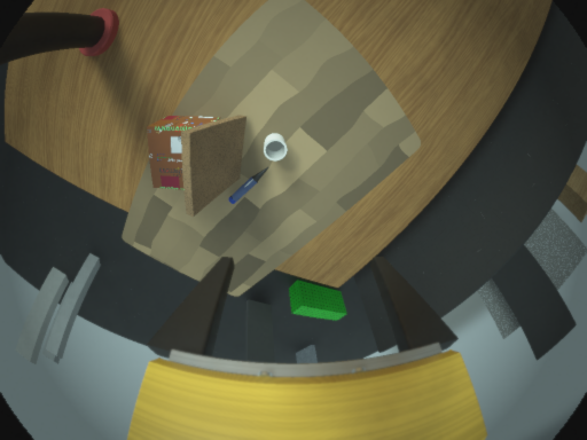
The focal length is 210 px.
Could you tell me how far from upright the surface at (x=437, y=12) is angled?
90 deg
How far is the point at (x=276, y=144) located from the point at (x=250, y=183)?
3.2 inches
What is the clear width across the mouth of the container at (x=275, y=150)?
1.2 inches
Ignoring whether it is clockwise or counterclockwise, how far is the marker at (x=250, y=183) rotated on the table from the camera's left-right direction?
40 deg
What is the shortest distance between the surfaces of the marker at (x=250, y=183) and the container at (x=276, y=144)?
1.0 inches
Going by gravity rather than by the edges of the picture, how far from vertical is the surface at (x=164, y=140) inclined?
90 deg
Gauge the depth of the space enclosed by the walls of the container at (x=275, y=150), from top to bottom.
1.4 inches
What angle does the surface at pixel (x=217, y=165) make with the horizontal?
67 deg
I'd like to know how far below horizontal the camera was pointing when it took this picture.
51 deg
